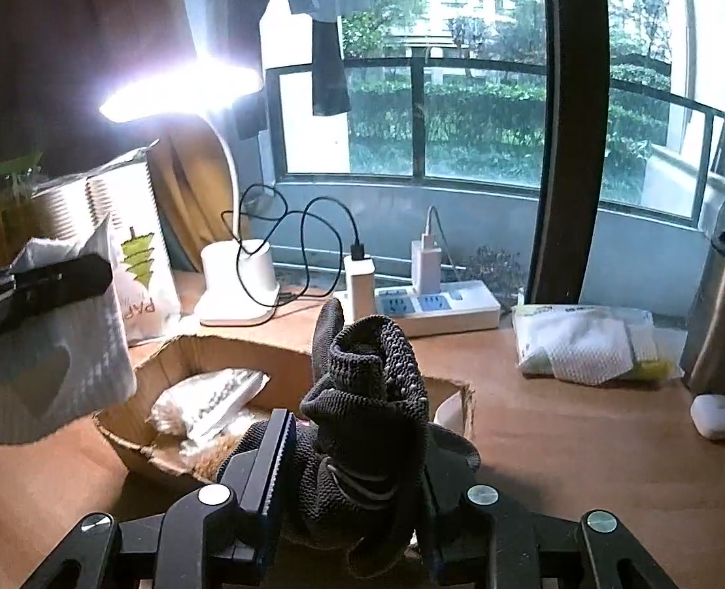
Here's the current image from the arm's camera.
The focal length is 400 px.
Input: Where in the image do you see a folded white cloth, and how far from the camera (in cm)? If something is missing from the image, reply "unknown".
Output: (581, 344), 36.2 cm
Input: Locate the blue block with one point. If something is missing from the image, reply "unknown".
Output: unknown
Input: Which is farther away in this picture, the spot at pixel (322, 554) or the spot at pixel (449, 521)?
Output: The spot at pixel (322, 554)
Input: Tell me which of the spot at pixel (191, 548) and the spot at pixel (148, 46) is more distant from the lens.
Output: The spot at pixel (148, 46)
